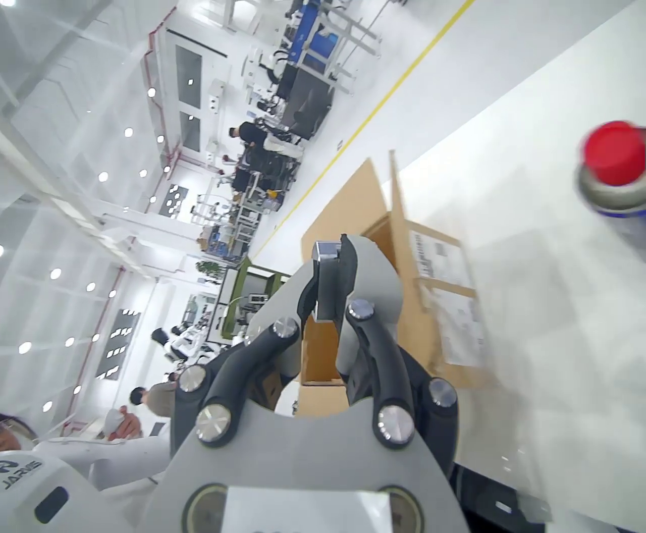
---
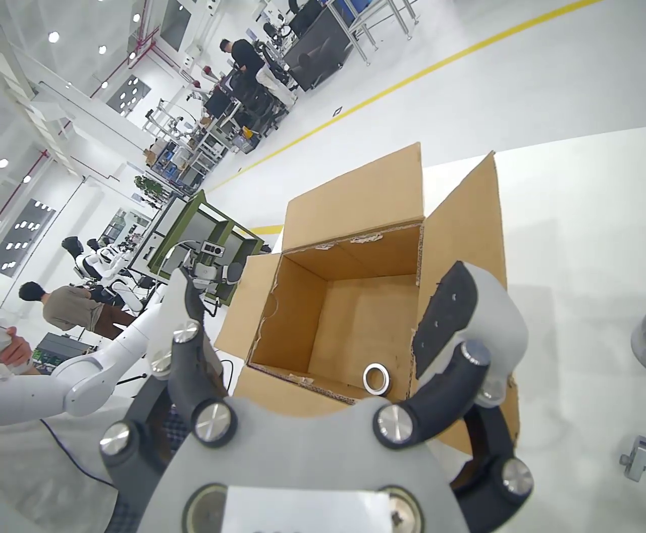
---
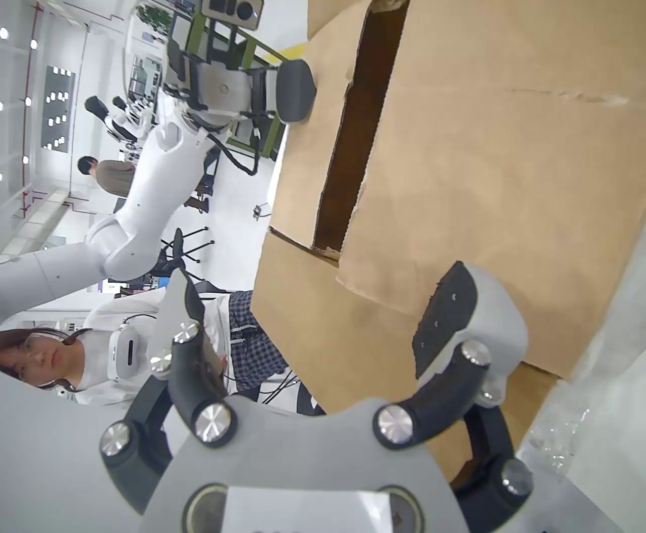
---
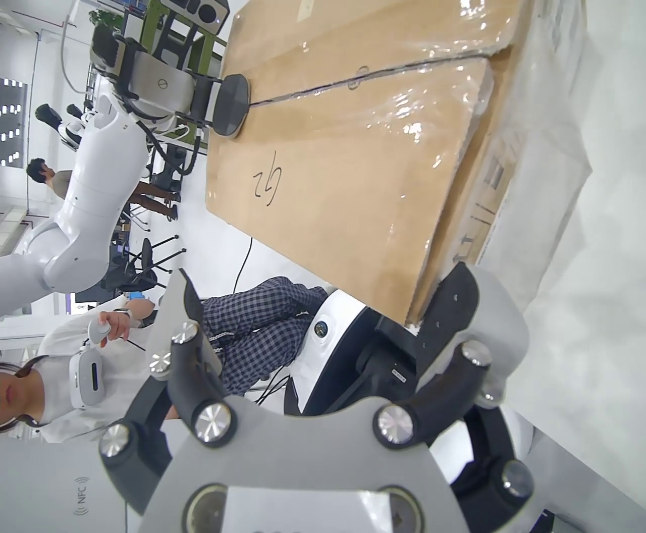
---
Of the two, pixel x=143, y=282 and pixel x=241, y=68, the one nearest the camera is pixel x=241, y=68.
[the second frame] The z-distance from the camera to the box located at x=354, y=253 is 0.44 m.
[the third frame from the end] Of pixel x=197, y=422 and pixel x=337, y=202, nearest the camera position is pixel x=197, y=422.
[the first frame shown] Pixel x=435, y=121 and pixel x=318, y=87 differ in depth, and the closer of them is pixel x=435, y=121.
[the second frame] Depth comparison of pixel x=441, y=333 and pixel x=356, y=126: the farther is pixel x=356, y=126.
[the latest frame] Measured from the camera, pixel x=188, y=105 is 0.25 m away.
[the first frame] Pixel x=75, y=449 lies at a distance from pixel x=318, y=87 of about 4.48 m.
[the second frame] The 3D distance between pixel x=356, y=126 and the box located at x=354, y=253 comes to 2.27 m.
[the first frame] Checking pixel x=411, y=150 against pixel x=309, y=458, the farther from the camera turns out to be pixel x=411, y=150.
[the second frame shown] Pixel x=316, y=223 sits 0.46 m from the camera.
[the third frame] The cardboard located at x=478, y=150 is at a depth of 0.13 m.
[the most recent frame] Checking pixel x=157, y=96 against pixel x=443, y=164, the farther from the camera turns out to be pixel x=157, y=96.
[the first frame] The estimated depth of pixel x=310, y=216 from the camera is 3.19 m.
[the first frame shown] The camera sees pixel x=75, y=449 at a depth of 0.42 m.
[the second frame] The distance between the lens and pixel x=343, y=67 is 3.45 m.
